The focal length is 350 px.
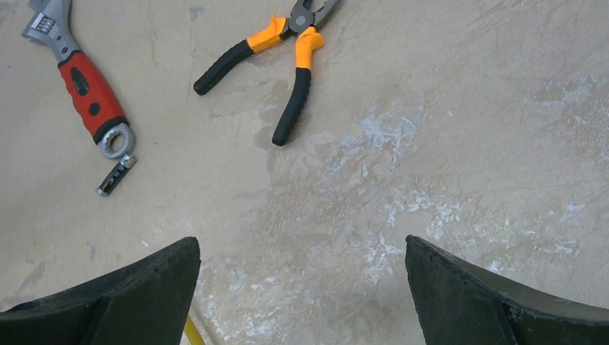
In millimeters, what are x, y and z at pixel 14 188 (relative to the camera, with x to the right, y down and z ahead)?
(-285, 15, 339)

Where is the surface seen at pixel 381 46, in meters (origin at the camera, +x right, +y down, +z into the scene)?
(0.057, -0.094, 0.263)

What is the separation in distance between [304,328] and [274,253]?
54mm

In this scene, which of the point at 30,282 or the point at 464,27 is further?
the point at 30,282

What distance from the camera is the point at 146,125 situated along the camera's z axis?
0.310 m

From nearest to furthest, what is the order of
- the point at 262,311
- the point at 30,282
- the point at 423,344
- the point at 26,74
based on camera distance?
the point at 423,344 → the point at 262,311 → the point at 30,282 → the point at 26,74

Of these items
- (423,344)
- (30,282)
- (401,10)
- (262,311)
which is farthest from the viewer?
(30,282)

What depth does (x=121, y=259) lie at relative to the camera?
0.280 m

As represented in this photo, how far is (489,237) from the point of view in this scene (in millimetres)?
207

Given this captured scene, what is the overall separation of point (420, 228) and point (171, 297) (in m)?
0.159

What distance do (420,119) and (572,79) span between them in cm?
9.4

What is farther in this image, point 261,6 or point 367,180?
point 261,6

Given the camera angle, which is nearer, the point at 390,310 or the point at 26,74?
the point at 390,310

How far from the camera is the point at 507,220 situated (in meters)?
0.207

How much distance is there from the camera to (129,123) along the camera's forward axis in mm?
316

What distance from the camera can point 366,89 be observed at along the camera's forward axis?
25.7cm

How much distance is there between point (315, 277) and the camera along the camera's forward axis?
0.757 feet

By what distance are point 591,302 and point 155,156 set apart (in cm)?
31.6

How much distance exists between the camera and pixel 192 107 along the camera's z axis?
0.983 feet

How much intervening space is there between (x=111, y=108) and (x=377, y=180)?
24.0 centimetres

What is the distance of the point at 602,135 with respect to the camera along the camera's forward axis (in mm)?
204

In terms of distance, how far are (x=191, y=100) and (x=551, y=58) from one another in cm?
26.9

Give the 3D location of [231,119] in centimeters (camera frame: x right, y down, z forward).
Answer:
(-5.9, -4.2, 28.4)
